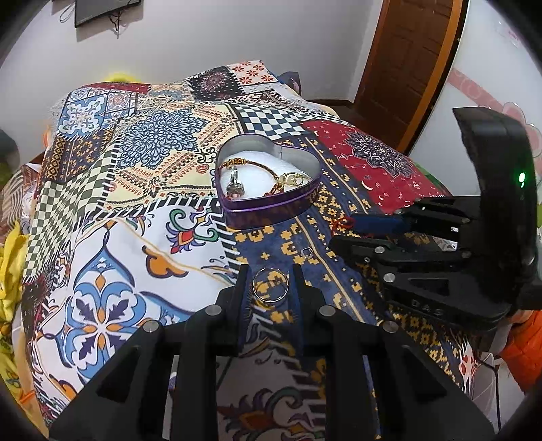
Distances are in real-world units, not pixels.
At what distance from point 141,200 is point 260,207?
0.374ft

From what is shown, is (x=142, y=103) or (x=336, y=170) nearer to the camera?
(x=336, y=170)

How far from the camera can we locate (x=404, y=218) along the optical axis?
0.15 m

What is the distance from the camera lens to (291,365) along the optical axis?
0.09 meters

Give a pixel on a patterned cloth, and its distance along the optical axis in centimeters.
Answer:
(136, 217), 15.2 centimeters

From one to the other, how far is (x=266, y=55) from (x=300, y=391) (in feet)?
5.40

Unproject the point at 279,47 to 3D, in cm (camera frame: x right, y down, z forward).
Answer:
(5.4, -123.7, 113.1)

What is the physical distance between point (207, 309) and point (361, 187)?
19.7 centimetres

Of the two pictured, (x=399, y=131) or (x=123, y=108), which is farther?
(x=399, y=131)

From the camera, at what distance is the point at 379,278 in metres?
0.11

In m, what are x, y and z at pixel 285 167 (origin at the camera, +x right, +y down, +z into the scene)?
(0.013, -0.051, 0.202)

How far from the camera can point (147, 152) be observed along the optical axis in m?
0.21

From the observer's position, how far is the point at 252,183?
7.16 inches

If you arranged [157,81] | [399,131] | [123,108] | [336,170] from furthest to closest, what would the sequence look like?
1. [399,131]
2. [157,81]
3. [123,108]
4. [336,170]

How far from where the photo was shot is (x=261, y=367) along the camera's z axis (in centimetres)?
8.7

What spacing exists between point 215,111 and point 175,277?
0.808ft

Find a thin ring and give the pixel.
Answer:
(270,284)

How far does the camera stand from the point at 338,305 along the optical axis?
0.14 m

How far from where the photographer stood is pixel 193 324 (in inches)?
2.71
